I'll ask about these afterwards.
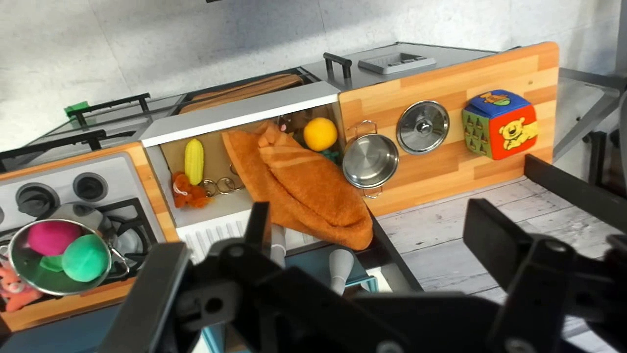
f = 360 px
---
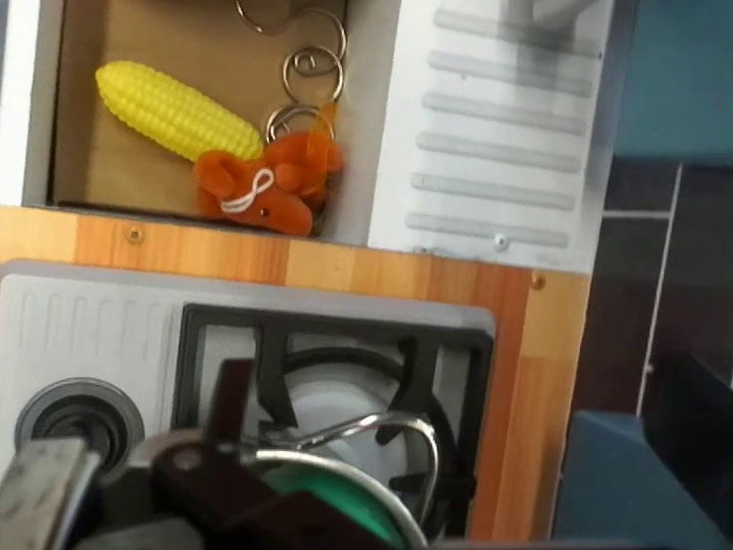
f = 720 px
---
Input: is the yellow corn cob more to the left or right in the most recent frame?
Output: left
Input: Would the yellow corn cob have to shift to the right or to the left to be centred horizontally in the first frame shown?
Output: right
